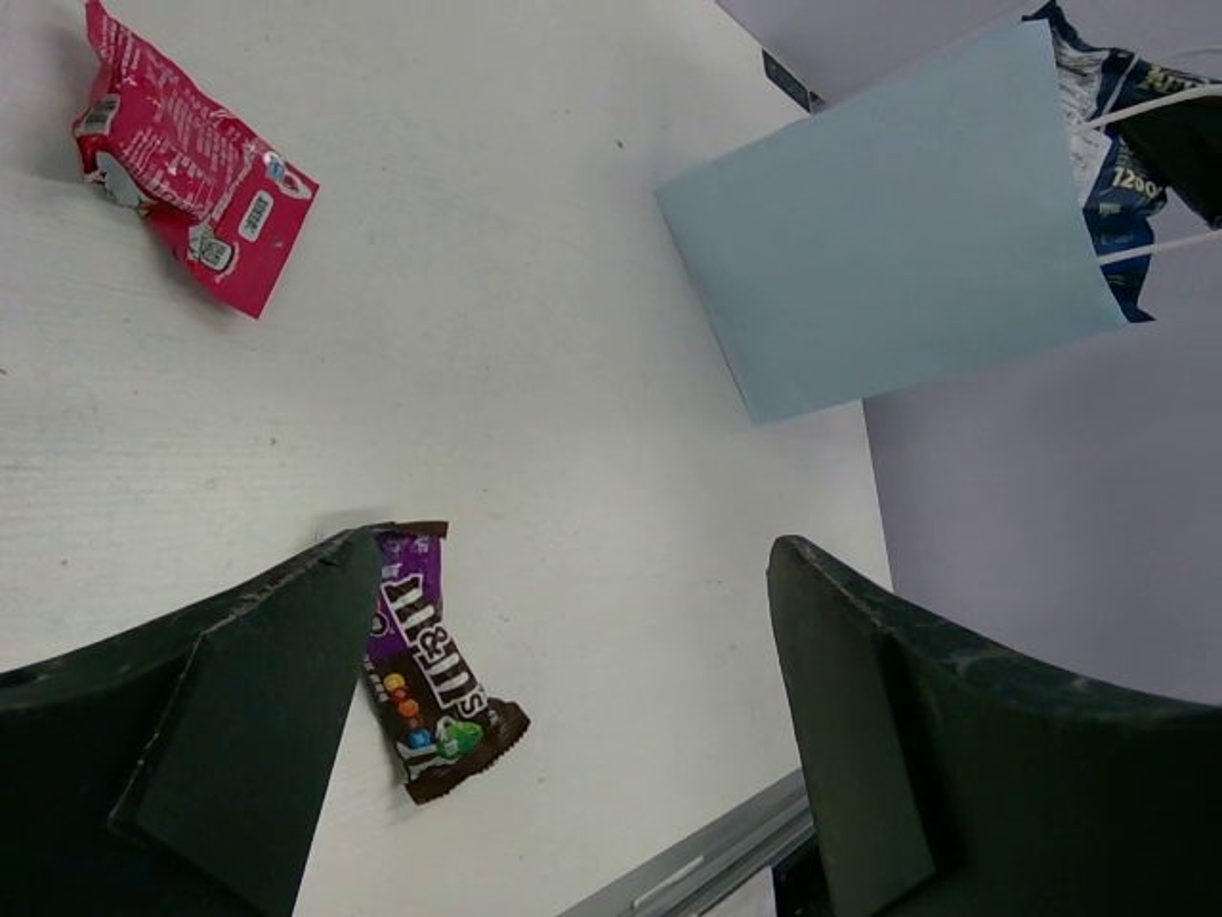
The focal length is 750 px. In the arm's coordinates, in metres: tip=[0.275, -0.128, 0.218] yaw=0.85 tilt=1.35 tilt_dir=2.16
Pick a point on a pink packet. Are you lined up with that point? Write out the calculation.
Pink packet: pixel (172, 153)
Going straight down, the gripper lands at: (169, 630)
Error right in the picture: about -0.044 m
Error up in the picture: about 0.167 m
Picture right, in the arm's axes = (cos(yaw), sin(yaw)) = (cos(0.85), sin(0.85)) = (0.660, 0.751)
Picture up, in the arm's axes = (-sin(yaw), cos(yaw)) = (-0.751, 0.660)
Move = error right * picture right + error up * picture up = -0.044 * (0.660, 0.751) + 0.167 * (-0.751, 0.660) = (-0.154, 0.077) m
Goal = tip + move = (0.275, -0.128) + (-0.154, 0.077) = (0.121, -0.051) m
Length of the move = sqrt((-0.154)^2 + 0.077^2) = 0.172 m
Lined up (within 0.02 m)? 0.172 >= 0.02, so no
